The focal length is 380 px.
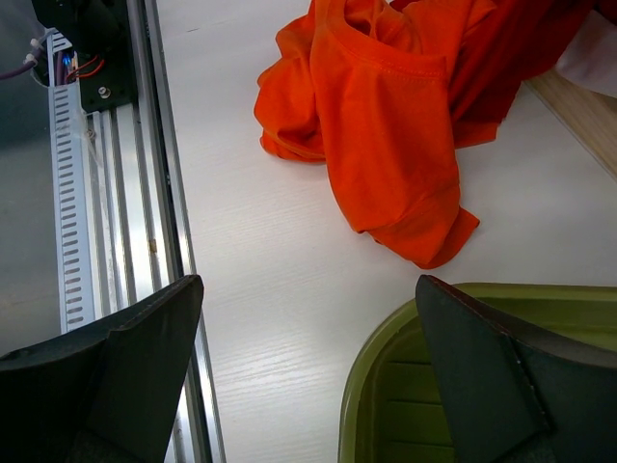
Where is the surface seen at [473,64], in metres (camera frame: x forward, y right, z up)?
(0.272, 0.118, 0.125)

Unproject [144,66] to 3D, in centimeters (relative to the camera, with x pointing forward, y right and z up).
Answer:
(47.5, -21.3, 21.5)

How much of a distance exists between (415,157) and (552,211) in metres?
0.160

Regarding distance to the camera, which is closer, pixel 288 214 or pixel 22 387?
pixel 22 387

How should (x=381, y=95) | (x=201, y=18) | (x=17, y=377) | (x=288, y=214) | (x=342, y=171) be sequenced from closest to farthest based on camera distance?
(x=17, y=377)
(x=381, y=95)
(x=342, y=171)
(x=288, y=214)
(x=201, y=18)

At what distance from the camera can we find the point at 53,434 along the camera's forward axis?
0.065m

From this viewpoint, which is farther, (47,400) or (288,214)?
(288,214)

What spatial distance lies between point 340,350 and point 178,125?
31.4 cm

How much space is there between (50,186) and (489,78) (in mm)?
482

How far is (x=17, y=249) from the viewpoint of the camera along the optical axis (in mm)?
434

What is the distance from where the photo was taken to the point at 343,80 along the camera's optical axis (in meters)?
0.340

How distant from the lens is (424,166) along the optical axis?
1.070 feet

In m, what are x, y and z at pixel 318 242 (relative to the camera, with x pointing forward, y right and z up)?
(0.390, 0.006, -0.007)

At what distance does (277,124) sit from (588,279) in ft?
1.068

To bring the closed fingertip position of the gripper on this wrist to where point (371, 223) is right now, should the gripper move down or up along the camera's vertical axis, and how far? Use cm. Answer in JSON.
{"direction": "up", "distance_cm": 3.0}

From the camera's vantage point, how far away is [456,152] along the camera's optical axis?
0.394m

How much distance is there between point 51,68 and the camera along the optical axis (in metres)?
0.494

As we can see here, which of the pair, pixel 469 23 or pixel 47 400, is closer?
pixel 47 400

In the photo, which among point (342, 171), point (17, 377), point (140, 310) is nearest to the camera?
point (17, 377)

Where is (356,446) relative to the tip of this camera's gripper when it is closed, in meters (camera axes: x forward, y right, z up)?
(0.043, 0.024, -0.088)

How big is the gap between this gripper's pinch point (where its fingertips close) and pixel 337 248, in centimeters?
23.8

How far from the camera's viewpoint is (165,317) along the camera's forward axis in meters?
0.112

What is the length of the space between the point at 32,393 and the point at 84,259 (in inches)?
16.43

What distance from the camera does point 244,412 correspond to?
0.359m

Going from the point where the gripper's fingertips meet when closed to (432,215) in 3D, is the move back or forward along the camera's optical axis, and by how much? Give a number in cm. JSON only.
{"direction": "forward", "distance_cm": 17.3}

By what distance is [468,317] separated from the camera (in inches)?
3.98

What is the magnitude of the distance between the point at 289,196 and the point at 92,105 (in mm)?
278
